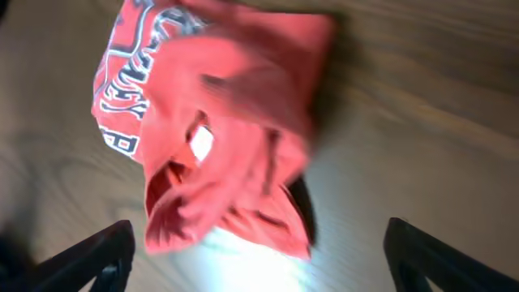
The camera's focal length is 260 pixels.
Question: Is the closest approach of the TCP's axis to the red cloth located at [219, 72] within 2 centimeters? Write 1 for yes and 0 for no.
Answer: 0

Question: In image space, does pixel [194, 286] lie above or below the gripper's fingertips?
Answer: In the camera image, pixel [194, 286] is below the gripper's fingertips.

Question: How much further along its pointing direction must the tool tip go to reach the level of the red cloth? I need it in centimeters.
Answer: Still 11.1 centimeters.

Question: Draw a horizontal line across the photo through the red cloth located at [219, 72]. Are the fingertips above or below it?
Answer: The fingertips appear below the red cloth located at [219, 72] in the photo.

